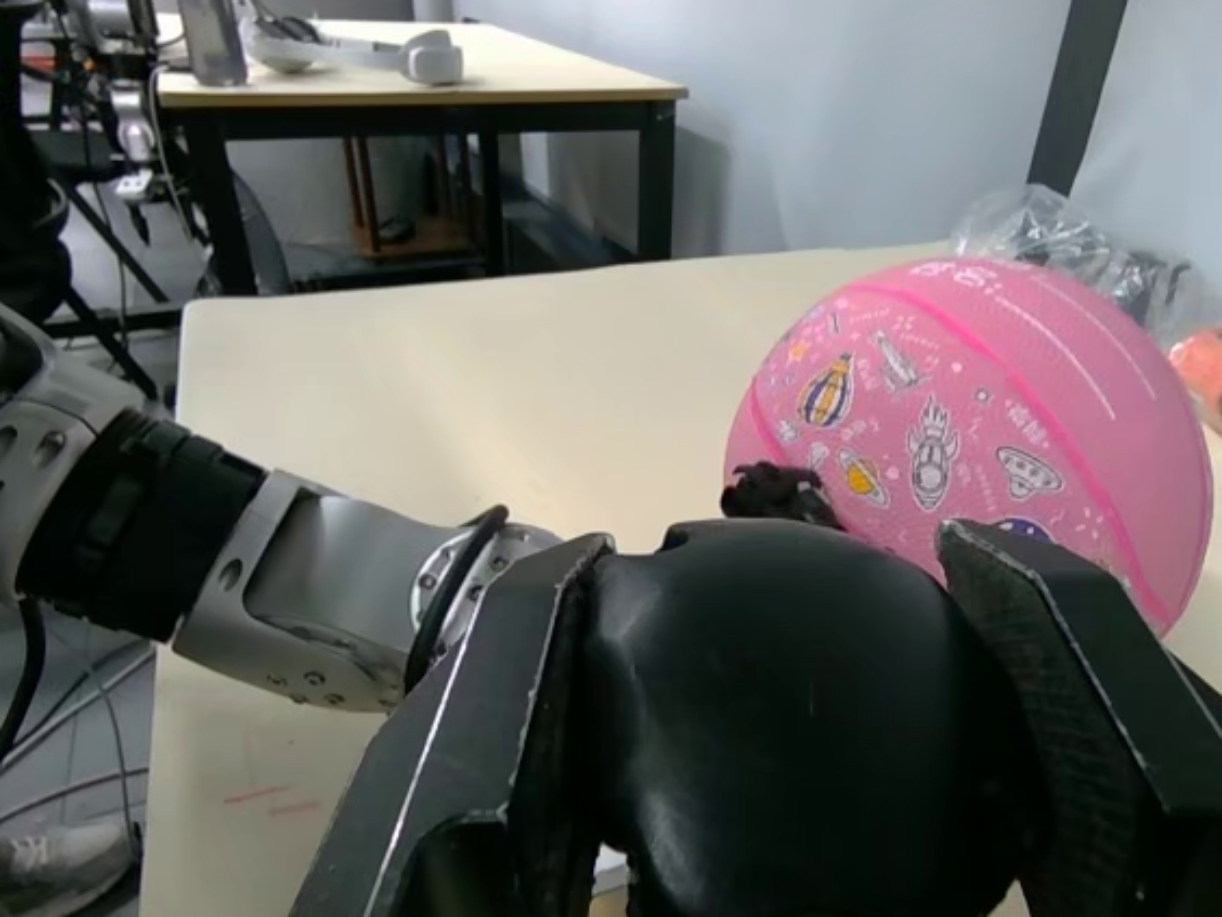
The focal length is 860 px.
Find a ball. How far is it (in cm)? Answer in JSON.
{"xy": [984, 391], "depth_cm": 25.1}
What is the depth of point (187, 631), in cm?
23.4
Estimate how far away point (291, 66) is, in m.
1.39
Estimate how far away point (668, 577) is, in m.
0.08
